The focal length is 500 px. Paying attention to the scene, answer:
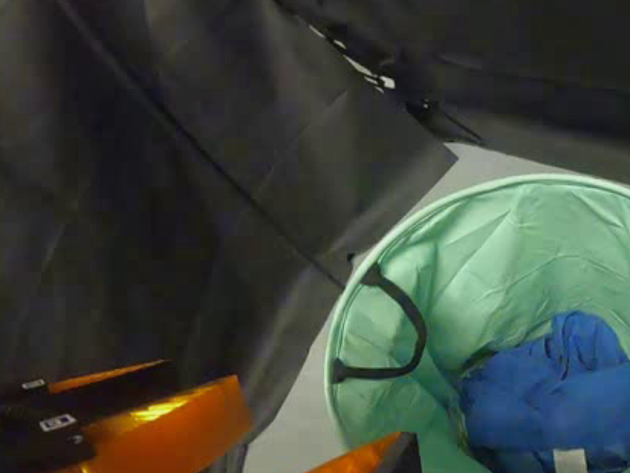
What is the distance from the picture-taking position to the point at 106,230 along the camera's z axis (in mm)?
752

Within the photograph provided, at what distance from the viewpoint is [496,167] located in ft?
2.77

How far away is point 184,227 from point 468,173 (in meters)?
0.53

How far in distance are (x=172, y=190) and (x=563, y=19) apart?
2.132 feet

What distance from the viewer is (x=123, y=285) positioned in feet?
2.55

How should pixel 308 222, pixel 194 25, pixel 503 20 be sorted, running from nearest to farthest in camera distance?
pixel 503 20
pixel 194 25
pixel 308 222

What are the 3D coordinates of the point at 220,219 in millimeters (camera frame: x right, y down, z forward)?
(-164, -31, 828)

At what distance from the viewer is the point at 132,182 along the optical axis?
75.8 centimetres

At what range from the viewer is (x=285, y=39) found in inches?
29.85

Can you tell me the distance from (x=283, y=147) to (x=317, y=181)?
92 mm

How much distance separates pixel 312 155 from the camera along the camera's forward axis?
846mm

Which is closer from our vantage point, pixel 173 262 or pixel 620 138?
pixel 620 138

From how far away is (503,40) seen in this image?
61.1 centimetres

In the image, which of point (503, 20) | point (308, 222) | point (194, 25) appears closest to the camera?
point (503, 20)

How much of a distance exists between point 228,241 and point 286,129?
0.23 meters

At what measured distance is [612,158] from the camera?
663 mm

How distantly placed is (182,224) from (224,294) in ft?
0.51

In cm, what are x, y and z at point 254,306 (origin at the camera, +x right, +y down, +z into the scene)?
(-11.5, 14.0, 88.2)

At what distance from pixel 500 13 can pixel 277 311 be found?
674 millimetres

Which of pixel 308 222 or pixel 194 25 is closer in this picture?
pixel 194 25

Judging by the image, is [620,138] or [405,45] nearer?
[620,138]

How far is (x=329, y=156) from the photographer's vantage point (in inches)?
33.61

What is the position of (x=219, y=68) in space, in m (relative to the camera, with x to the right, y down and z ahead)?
(-0.179, -0.299, 0.760)
